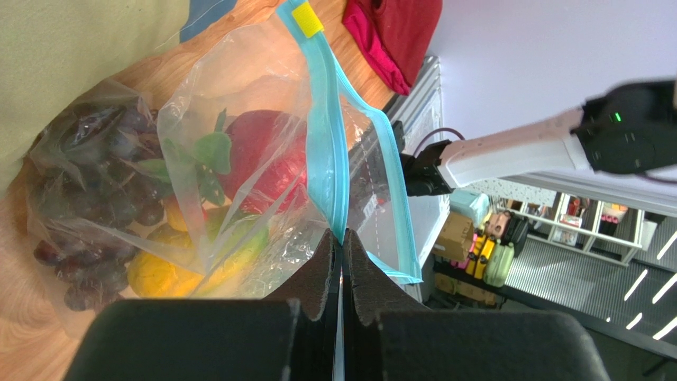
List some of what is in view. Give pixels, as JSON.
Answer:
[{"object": "red fruit", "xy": [266, 155]}]

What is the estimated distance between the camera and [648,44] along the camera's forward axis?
1.806ft

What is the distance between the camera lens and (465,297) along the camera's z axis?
4134mm

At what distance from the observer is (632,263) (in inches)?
139.19

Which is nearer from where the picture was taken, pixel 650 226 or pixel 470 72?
pixel 470 72

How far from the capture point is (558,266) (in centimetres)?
382.0

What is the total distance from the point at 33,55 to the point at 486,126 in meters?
0.85

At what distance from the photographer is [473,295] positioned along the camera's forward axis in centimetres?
407.2

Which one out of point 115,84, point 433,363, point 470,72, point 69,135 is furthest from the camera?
point 470,72

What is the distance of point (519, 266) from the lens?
13.031 ft

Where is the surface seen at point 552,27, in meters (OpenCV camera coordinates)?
(0.370, -0.294, 0.600)

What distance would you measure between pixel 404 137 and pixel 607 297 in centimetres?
405.6

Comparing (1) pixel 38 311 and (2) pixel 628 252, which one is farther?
(2) pixel 628 252

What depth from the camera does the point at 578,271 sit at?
146.81 inches

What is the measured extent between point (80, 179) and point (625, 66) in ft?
2.58

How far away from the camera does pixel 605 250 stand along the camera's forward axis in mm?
3564

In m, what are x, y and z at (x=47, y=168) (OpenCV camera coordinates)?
(-0.192, -0.016, 0.220)

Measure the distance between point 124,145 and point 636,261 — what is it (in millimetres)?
4576
